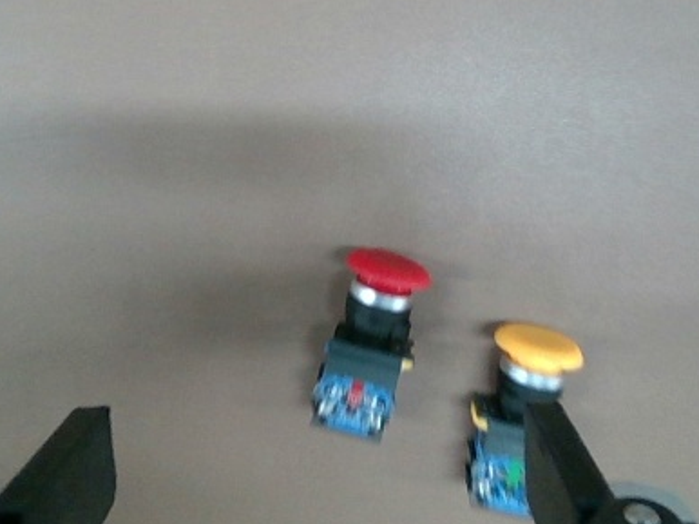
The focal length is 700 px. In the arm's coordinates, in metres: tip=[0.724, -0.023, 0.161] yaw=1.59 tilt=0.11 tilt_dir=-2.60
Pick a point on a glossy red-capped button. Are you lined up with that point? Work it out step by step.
Glossy red-capped button: at (386, 271)
Where the gripper would land: (354, 291)
Gap right in the image: about 0.014 m
Gap up in the image: about 0.009 m
Image right, in the arm's axes = (cos(yaw), sin(yaw)) = (cos(1.59), sin(1.59)) = (-0.019, 1.000)
Image up, in the arm's axes = (-sin(yaw), cos(yaw)) = (-1.000, -0.019)
Move = gap right * image right + gap up * image up = 0.014 * (-0.019, 1.000) + 0.009 * (-1.000, -0.019) = (-0.009, 0.014) m
New position = tip + move = (0.724, -0.023) + (-0.009, 0.014) = (0.715, -0.009) m
Length of the move = sqrt((-0.009)^2 + 0.014^2) = 0.017 m
Lined up (within 0.02 m)? 0.017 < 0.02, so yes
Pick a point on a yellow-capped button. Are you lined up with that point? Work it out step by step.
Yellow-capped button: at (538, 349)
Where the gripper would land: (354, 291)
Gap right in the image: about 0.079 m
Gap up in the image: about -0.026 m
Image right, in the arm's axes = (cos(yaw), sin(yaw)) = (cos(1.59), sin(1.59)) = (-0.019, 1.000)
Image up, in the arm's axes = (-sin(yaw), cos(yaw)) = (-1.000, -0.019)
Move = gap right * image right + gap up * image up = 0.079 * (-0.019, 1.000) + (-0.026) * (-1.000, -0.019) = (0.024, 0.079) m
New position = tip + move = (0.724, -0.023) + (0.024, 0.079) = (0.748, 0.056) m
Length of the move = sqrt(0.024^2 + 0.079^2) = 0.083 m
Lined up (within 0.02 m)? 0.083 >= 0.02, so no
